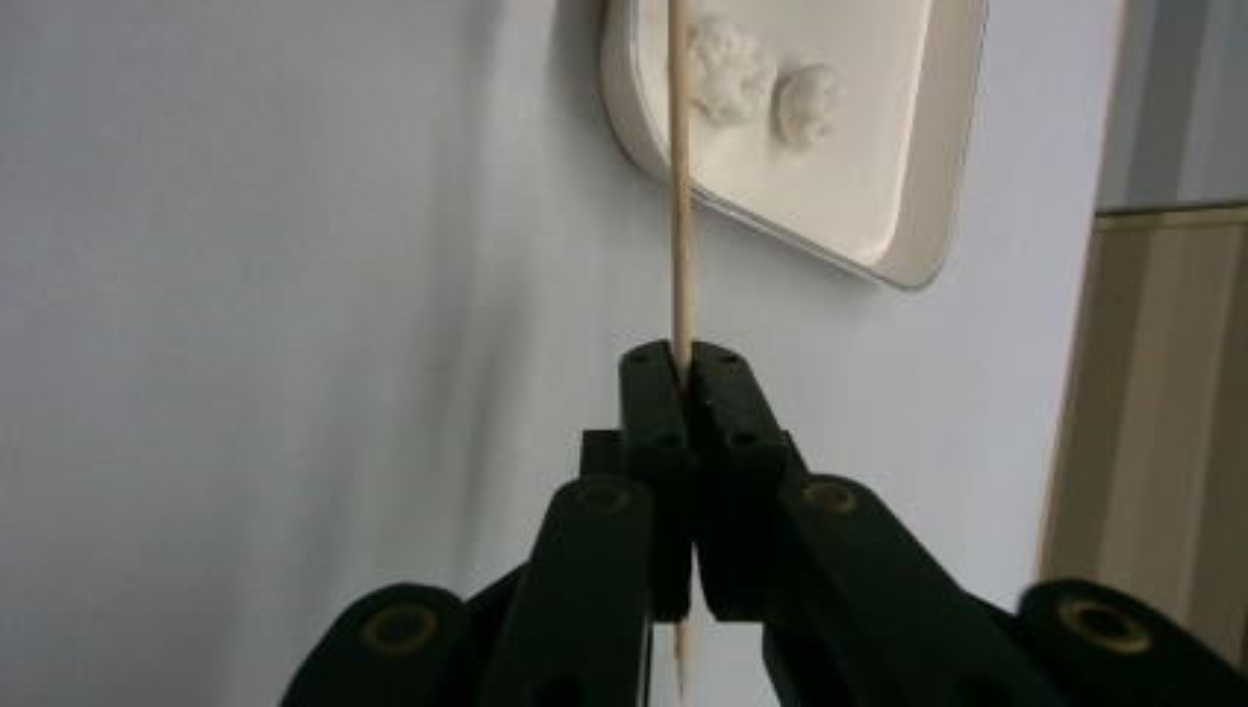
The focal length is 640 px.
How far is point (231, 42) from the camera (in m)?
0.093
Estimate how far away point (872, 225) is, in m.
0.213
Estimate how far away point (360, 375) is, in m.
0.109
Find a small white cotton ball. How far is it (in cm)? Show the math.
Location: (813, 89)
Edge pixels: (807, 69), (807, 148)
Apparent span = 148 - 69 = 79 px
Physical span: about 2.0 cm
Distance from the camera = focal length * physical span / apparent span = 640 * 2.0 / 79 = 16.2 cm
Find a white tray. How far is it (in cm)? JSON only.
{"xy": [855, 198], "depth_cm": 20.4}
